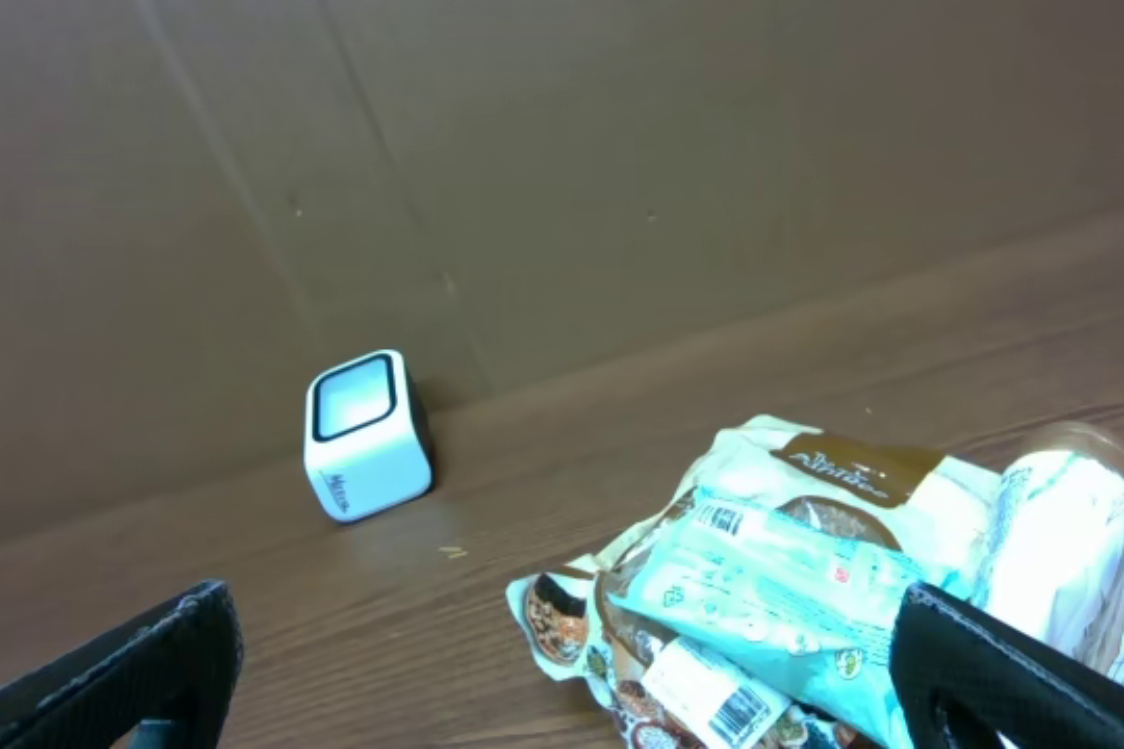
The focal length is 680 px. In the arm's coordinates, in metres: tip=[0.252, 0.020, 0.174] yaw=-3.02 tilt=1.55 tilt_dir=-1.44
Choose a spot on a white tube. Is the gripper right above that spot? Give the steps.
White tube: at (1058, 519)
Where the gripper would land: below the image
Gap right in the image ≈ 0.144 m
Gap up in the image ≈ 0.128 m
Image right, in the arm's axes = (cos(yaw), sin(yaw)) = (cos(-3.02), sin(-3.02)) = (-0.993, -0.121)
Image up, in the arm's axes = (-sin(yaw), cos(yaw)) = (0.121, -0.993)
Move = gap right · image right + gap up · image up = 0.144 · (-0.993, -0.121) + 0.128 · (0.121, -0.993) = (-0.128, -0.145) m
Goal = tip + move = (0.252, 0.020) + (-0.128, -0.145) = (0.124, -0.125) m
Length of the move = √((-0.128)² + (-0.145)²) = 0.193 m
Lined up (within 0.02 m)? 0.193 ≥ 0.02, so no
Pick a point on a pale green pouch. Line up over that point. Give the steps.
Pale green pouch: at (777, 591)
Where the gripper would land: below the image
Gap right in the image ≈ 0.039 m
Gap up in the image ≈ 0.138 m
Image right, in the arm's axes = (cos(yaw), sin(yaw)) = (cos(-3.02), sin(-3.02)) = (-0.993, -0.121)
Image up, in the arm's axes = (-sin(yaw), cos(yaw)) = (0.121, -0.993)
Move = gap right · image right + gap up · image up = 0.039 · (-0.993, -0.121) + 0.138 · (0.121, -0.993) = (-0.022, -0.142) m
Goal = tip + move = (0.252, 0.020) + (-0.022, -0.142) = (0.230, -0.122) m
Length of the move = √((-0.022)² + (-0.142)²) = 0.144 m
Lined up before the move (within 0.02 m)? 0.144 ≥ 0.02, so no
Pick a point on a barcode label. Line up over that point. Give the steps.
Barcode label: at (704, 698)
Where the gripper would land: below the image
Gap right in the image ≈ 0.000 m
Gap up in the image ≈ 0.113 m
Image right, in the arm's axes = (cos(yaw), sin(yaw)) = (cos(-3.02), sin(-3.02)) = (-0.993, -0.121)
Image up, in the arm's axes = (-sin(yaw), cos(yaw)) = (0.121, -0.993)
Move = gap right · image right + gap up · image up = 0.000 · (-0.993, -0.121) + 0.113 · (0.121, -0.993) = (0.014, -0.112) m
Goal = tip + move = (0.252, 0.020) + (0.014, -0.112) = (0.266, -0.092) m
Length of the move = √(0.014² + (-0.112)²) = 0.113 m
Lined up before the move (within 0.02 m)? 0.113 ≥ 0.02, so no
